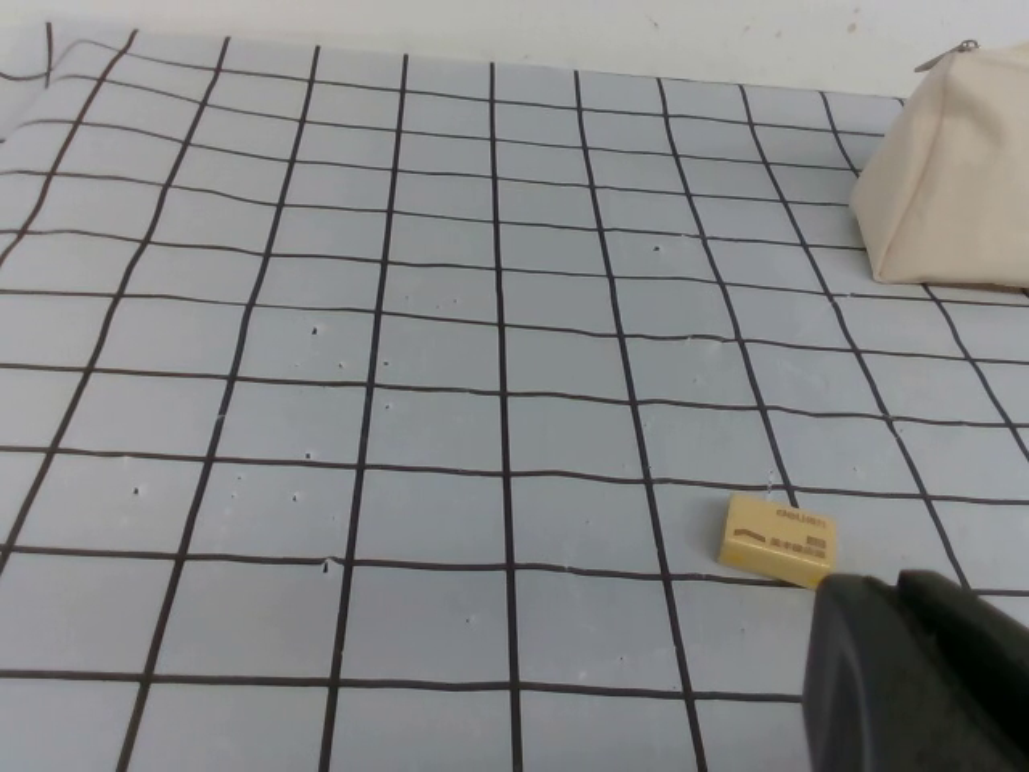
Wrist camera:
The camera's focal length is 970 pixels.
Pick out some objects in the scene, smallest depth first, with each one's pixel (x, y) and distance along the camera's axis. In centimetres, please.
1. yellow box: [774, 539]; 29.3 cm
2. beige fabric pouch: [944, 197]; 39.9 cm

